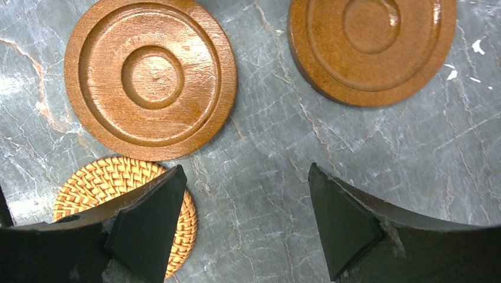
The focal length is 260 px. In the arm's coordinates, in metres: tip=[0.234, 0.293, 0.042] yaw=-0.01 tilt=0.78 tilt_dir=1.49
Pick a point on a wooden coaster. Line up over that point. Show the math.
Wooden coaster: at (371, 44)
Where the gripper would land: (244, 160)
Offset right in the picture ≈ 0.085 m
Offset up in the picture ≈ 0.080 m
Picture right, in the arm's axes = (cos(yaw), sin(yaw)) = (cos(-0.01), sin(-0.01)) = (1.000, -0.010)
Picture up, in the arm's axes = (-sin(yaw), cos(yaw)) = (0.010, 1.000)
Move = offset right · picture right + offset up · picture up = 0.085 · (1.000, -0.010) + 0.080 · (0.010, 1.000) = (0.086, 0.079) m
Goal = tip + move = (0.234, 0.293) + (0.086, 0.079) = (0.320, 0.372) m
Distance to move = √(0.086² + 0.079²) = 0.117 m
Lined up to begin with (within 0.02 m)? 0.117 ≥ 0.02, so no
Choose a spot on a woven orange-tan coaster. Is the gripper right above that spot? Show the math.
Woven orange-tan coaster: at (113, 175)
Where the gripper would land: (244, 160)
Offset right in the picture ≈ -0.090 m
Offset up in the picture ≈ -0.009 m
Picture right, in the arm's axes = (cos(yaw), sin(yaw)) = (cos(-0.01), sin(-0.01)) = (1.000, -0.010)
Picture up, in the arm's axes = (-sin(yaw), cos(yaw)) = (0.010, 1.000)
Move = offset right · picture right + offset up · picture up = -0.090 · (1.000, -0.010) + (-0.009) · (0.010, 1.000) = (-0.090, -0.008) m
Goal = tip + move = (0.234, 0.293) + (-0.090, -0.008) = (0.144, 0.285) m
Distance to move = √((-0.090)² + (-0.008)²) = 0.090 m
Lined up (within 0.02 m)? 0.090 ≥ 0.02, so no
